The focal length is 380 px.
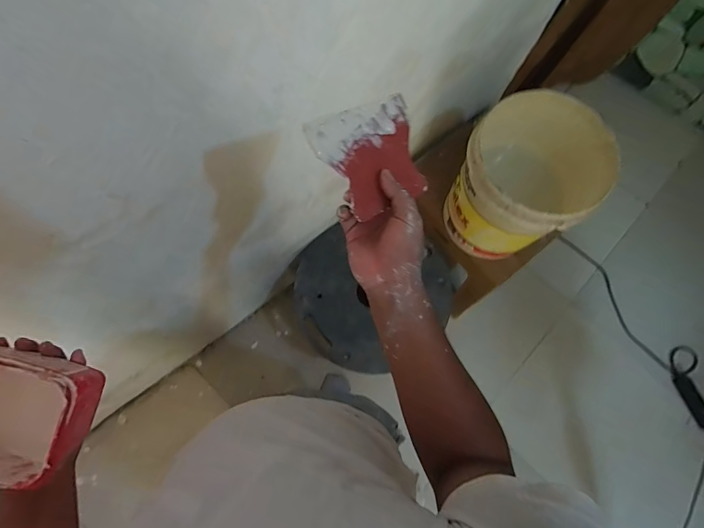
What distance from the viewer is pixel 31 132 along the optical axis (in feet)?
1.338

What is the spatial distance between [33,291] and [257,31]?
0.510 meters

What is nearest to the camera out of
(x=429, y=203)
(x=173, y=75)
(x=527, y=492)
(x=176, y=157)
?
(x=527, y=492)

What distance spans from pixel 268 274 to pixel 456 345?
996 mm

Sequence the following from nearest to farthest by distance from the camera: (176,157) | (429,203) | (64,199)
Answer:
(64,199) < (176,157) < (429,203)

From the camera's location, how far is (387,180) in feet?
1.277

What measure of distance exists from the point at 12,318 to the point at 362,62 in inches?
27.75

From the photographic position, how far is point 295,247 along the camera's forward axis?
1246 millimetres

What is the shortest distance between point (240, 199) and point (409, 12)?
457 mm

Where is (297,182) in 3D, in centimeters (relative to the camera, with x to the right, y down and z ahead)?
(-12.5, -18.9, 88.7)

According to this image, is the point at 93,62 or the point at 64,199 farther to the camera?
the point at 64,199

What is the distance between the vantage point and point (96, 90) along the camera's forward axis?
40.8cm

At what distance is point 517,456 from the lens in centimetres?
142.3

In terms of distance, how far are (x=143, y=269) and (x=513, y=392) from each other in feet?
4.609

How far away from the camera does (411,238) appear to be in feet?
1.229

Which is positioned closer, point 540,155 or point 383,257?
point 383,257

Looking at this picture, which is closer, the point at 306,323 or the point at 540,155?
the point at 540,155

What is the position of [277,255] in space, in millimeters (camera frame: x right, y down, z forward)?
(-230, -27, 1187)

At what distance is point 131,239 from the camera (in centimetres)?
65.7

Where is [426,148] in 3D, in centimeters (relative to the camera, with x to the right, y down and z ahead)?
(24.4, -38.0, 126.2)

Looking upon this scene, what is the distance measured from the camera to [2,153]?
40.9 centimetres

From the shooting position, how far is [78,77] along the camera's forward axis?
388mm

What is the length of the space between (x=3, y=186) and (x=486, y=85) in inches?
45.97
